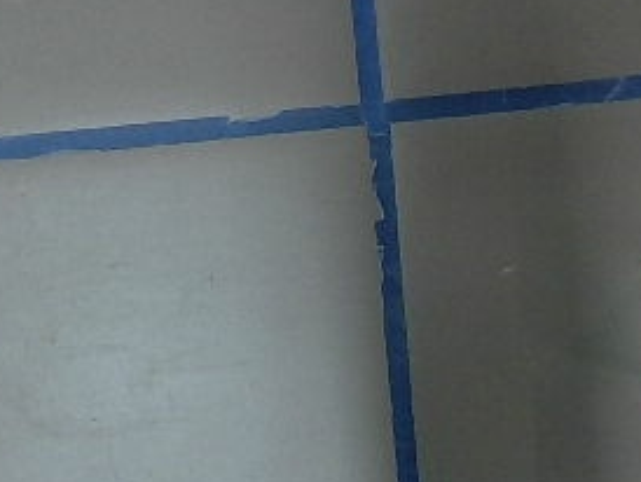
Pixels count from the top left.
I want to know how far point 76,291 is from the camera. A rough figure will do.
48 cm
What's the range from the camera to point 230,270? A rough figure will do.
48 cm
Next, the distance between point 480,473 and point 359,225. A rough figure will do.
13 cm
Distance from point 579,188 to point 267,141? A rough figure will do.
14 cm
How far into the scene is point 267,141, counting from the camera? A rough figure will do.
47 cm
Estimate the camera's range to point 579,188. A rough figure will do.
47 cm
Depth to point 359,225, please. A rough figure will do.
48 cm
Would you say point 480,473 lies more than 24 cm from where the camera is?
yep
